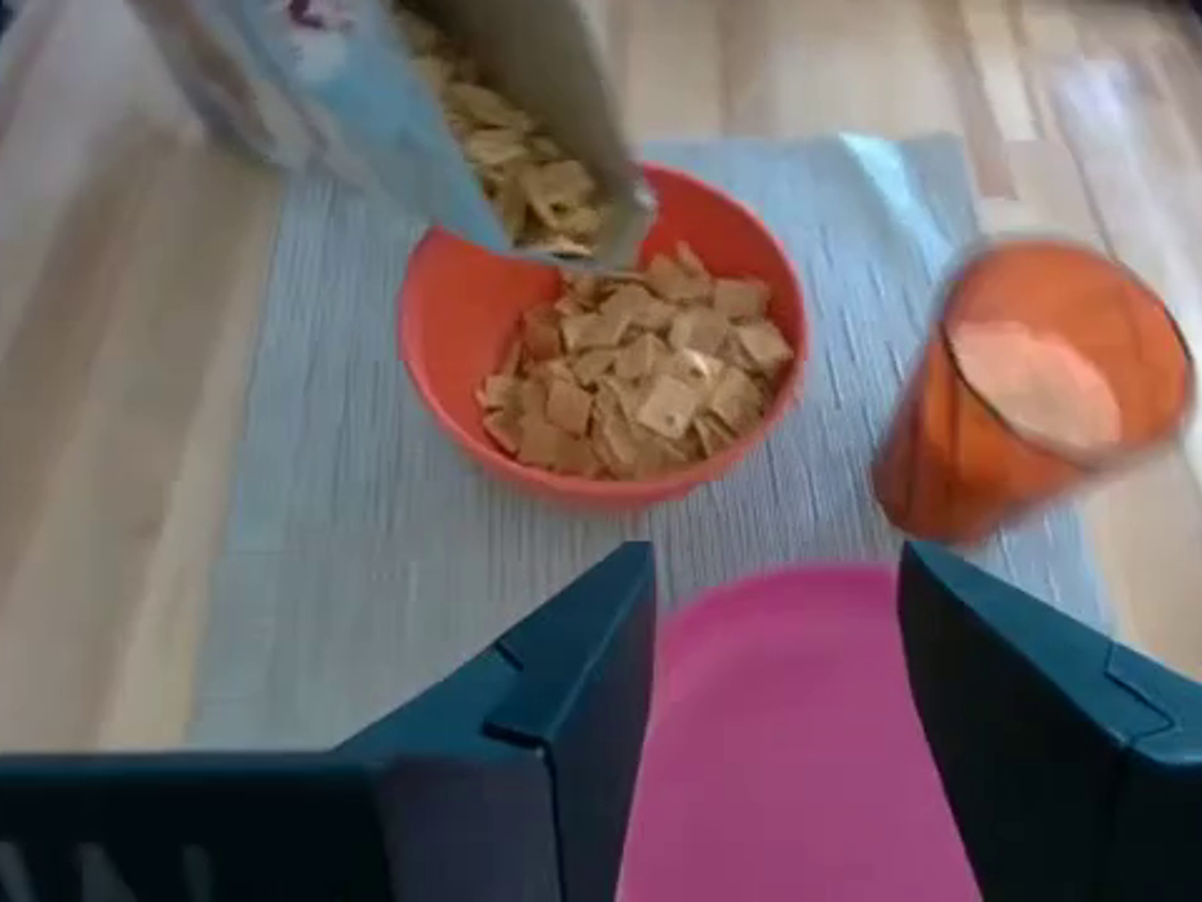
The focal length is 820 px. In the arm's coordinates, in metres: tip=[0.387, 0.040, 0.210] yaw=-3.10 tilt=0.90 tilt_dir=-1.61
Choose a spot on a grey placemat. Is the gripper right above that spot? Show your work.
Grey placemat: at (391, 554)
Where the gripper would land: (684, 804)
Offset right in the image ≈ -0.118 m
Offset up in the image ≈ 0.088 m
Image right, in the arm's axes = (cos(yaw), sin(yaw)) = (cos(-3.10), sin(-3.10)) = (-0.999, -0.042)
Image up, in the arm's axes = (-sin(yaw), cos(yaw)) = (0.042, -0.999)
Move = offset right * image right + offset up * image up = -0.118 * (-0.999, -0.042) + 0.088 * (0.042, -0.999) = (0.122, -0.083) m
Goal = tip + move = (0.387, 0.040) + (0.122, -0.083) = (0.509, -0.043) m
Length of the move = sqrt(0.122^2 + (-0.083)^2) = 0.148 m
Lined up (within 0.02 m)? 0.148 >= 0.02, so no
